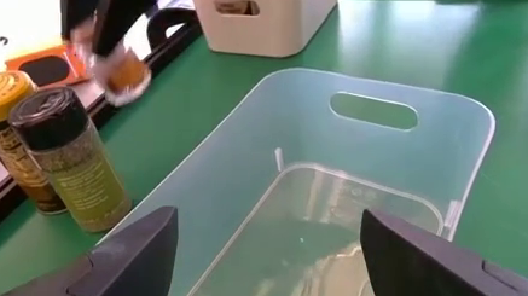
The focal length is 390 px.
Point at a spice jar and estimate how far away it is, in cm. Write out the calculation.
Location: (52, 125)
Edges: (47, 176), (101, 142)
Size in the image = √((101 − 47)² + (176 − 142)²) = 64 px
Physical size ≈ 4.0 cm
Distance = focal length × physical size ÷ size in the image = 390 × 4.0 ÷ 64 = 24.4 cm
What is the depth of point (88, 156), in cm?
25.7
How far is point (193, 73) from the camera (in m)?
0.46
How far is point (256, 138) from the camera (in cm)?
27.1
